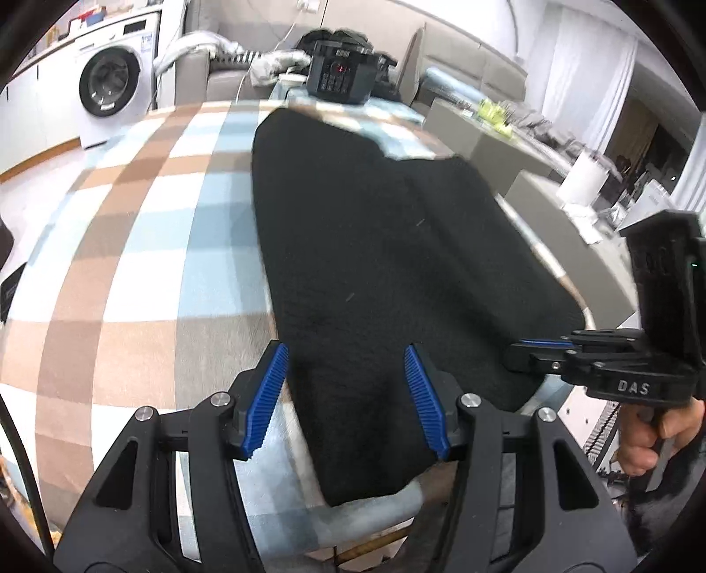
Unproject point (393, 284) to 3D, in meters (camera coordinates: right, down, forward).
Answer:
(0.035, 0.004, 0.191)

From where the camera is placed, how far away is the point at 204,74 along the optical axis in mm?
1081

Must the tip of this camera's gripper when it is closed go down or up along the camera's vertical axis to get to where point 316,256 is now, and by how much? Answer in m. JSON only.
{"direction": "up", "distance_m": 0.050}

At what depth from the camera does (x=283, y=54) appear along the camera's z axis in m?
1.159

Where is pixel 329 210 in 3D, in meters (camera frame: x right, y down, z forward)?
(-0.012, -0.054, 0.214)

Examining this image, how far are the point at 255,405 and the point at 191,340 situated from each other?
0.110 meters

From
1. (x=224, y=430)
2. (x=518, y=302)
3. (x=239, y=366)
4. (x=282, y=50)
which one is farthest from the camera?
(x=282, y=50)

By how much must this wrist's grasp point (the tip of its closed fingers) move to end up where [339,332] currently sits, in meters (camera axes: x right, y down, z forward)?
(-0.003, -0.002, 0.035)

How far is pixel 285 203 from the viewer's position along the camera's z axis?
0.215 metres

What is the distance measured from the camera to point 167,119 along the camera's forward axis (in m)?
0.393

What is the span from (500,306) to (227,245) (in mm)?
242

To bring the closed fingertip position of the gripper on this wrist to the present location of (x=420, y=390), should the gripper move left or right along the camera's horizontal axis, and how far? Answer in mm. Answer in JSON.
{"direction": "right", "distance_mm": 28}

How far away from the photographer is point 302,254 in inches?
7.49

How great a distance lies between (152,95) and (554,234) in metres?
2.114

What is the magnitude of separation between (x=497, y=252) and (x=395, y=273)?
151 mm

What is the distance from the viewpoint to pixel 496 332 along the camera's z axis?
0.627 feet

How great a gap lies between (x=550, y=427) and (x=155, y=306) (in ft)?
0.748

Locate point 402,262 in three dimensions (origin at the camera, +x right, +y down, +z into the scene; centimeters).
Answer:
(4.4, -1.2, 20.4)

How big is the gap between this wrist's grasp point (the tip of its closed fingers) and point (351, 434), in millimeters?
52

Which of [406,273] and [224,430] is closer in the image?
[224,430]

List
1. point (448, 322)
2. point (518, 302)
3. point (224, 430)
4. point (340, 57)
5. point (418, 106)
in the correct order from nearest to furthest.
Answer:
point (224, 430), point (448, 322), point (518, 302), point (340, 57), point (418, 106)

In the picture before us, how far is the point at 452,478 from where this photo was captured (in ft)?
0.433

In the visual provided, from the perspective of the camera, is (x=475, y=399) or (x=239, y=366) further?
(x=239, y=366)

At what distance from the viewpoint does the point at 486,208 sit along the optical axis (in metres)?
0.318

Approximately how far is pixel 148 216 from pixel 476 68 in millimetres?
3692

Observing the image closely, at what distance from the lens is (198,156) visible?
1.006 ft
